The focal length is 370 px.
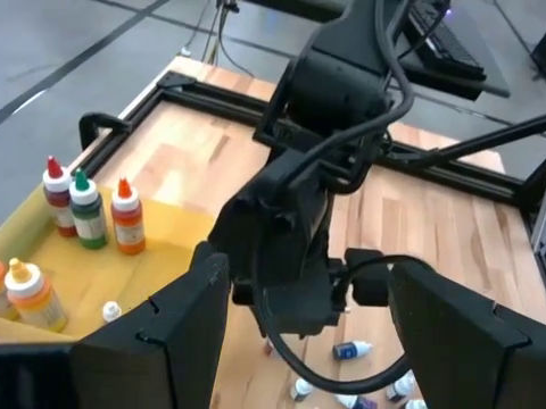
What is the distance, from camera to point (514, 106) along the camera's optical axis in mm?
2833

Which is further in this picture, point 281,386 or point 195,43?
point 195,43

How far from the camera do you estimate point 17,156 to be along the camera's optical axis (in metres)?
1.68

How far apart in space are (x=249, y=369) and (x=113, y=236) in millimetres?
246

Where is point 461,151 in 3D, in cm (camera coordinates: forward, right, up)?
(64.6, 33.4, 9.4)

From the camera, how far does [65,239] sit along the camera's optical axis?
474 mm

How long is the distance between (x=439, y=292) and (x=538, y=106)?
142.40 inches

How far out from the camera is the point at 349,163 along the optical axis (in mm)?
253

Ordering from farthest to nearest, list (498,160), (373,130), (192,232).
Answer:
(498,160)
(192,232)
(373,130)

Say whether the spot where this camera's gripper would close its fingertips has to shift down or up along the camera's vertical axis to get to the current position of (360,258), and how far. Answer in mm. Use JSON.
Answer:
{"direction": "down", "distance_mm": 31}

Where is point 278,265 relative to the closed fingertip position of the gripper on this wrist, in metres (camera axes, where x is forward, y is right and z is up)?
(0.121, -0.009, -0.018)

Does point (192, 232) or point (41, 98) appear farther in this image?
point (41, 98)

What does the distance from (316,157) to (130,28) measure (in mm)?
2917

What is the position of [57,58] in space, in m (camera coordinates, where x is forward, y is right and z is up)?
(2.252, -1.311, 0.889)

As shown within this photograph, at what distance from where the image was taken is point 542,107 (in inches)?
114.35

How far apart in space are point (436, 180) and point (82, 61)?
7.597 ft

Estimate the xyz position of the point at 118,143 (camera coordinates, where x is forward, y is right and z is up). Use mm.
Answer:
(603, -251, 99)

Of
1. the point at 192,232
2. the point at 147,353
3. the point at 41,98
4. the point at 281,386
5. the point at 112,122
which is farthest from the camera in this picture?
the point at 41,98

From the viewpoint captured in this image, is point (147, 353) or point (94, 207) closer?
point (147, 353)

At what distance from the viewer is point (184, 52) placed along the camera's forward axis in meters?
2.55

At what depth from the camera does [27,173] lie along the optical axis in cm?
162.5

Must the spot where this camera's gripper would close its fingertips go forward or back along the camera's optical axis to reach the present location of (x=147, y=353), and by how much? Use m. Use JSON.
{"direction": "back", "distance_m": 0.056}

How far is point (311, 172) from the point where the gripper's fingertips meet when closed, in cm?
12.9

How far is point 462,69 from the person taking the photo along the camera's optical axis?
894 mm

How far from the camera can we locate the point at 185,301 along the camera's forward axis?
73 mm

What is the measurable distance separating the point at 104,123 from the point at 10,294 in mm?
346

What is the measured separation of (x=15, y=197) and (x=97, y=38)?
1449mm
